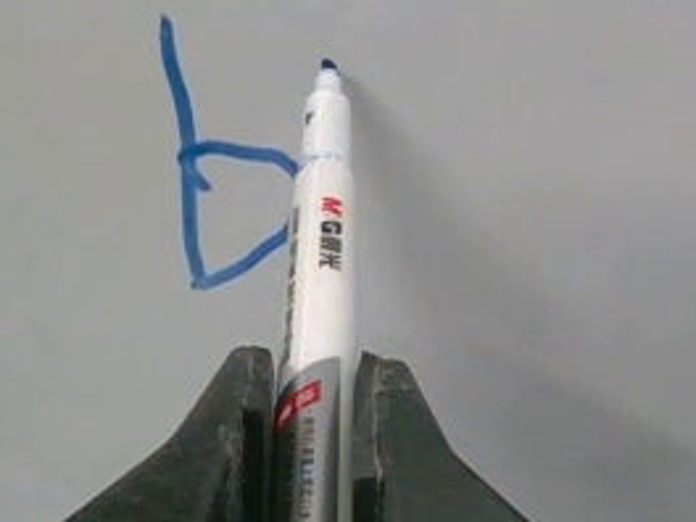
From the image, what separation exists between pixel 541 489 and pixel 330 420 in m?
0.155

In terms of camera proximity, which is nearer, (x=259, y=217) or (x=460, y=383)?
(x=259, y=217)

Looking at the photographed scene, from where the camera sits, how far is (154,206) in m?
0.225

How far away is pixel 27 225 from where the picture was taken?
226 millimetres

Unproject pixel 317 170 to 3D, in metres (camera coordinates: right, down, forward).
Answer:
(-0.004, -0.014, 0.171)

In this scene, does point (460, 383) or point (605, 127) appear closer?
point (605, 127)

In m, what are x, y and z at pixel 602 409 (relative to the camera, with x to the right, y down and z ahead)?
(0.059, 0.034, 0.262)

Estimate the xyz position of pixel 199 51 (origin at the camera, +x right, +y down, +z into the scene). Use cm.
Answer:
(-2.7, -3.8, 20.8)

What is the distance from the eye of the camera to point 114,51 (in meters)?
0.207

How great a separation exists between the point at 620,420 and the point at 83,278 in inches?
4.93

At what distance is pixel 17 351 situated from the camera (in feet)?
0.794

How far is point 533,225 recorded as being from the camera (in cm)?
23.3

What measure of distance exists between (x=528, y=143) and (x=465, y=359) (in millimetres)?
54

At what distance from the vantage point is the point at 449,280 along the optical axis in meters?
0.239

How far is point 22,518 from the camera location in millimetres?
267

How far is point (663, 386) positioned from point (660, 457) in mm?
22

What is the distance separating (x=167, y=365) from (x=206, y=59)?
7.2 centimetres

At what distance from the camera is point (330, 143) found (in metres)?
0.177

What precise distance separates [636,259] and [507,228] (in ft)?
0.097

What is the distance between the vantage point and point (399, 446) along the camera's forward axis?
110mm
